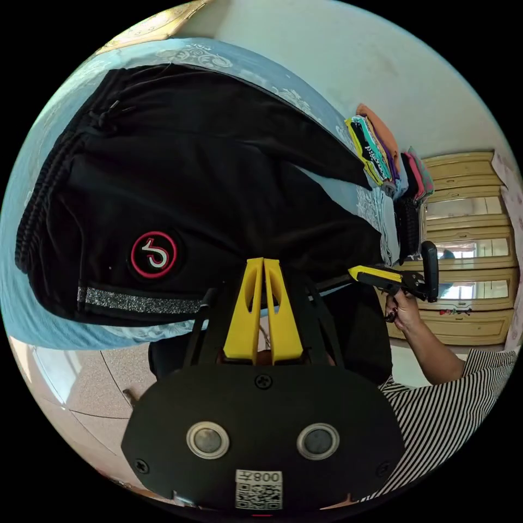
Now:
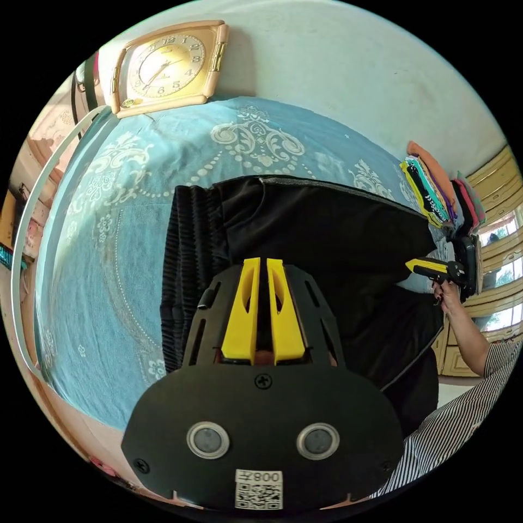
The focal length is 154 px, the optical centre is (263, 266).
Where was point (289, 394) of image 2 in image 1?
on the gripper
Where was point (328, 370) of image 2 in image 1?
on the gripper
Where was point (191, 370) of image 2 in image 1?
on the gripper
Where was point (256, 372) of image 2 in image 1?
on the gripper
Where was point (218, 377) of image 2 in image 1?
on the gripper
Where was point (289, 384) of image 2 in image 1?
on the gripper
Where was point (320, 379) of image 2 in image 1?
on the gripper
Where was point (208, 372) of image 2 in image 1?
on the gripper
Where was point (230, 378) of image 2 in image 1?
on the gripper
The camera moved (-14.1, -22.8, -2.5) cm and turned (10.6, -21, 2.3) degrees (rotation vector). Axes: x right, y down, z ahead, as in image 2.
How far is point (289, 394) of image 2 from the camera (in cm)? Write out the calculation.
In image 1: it moves with the camera, so can't triangulate
Estimated depth ~ 4.3 cm
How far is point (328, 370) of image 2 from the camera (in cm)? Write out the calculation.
In image 1: it moves with the camera, so can't triangulate
Estimated depth ~ 4.9 cm
